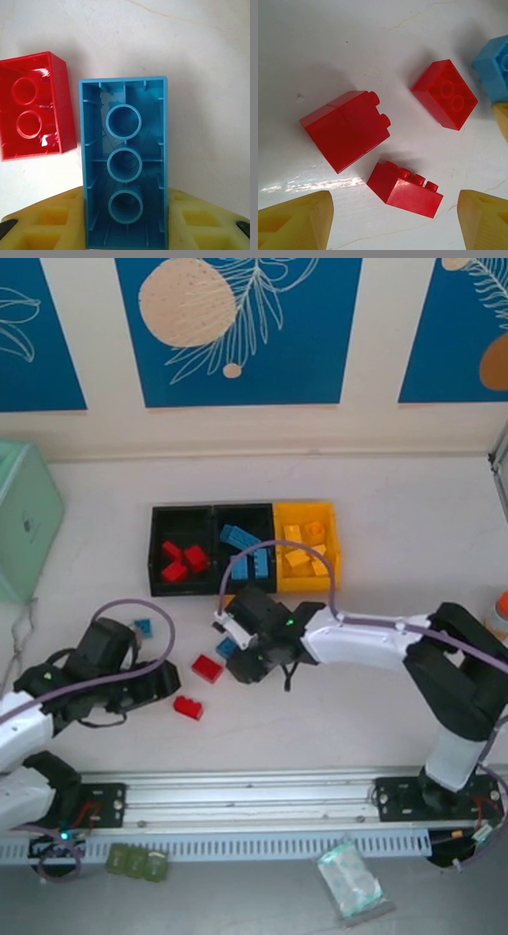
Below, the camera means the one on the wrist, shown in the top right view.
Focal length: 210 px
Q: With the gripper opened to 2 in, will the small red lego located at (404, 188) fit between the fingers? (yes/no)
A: Yes.
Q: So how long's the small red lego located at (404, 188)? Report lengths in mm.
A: About 56 mm.
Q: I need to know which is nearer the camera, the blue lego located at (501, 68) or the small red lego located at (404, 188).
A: The small red lego.
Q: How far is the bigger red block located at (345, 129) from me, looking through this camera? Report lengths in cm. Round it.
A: About 11 cm.
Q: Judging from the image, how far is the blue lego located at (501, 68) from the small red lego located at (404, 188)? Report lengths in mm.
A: About 123 mm.
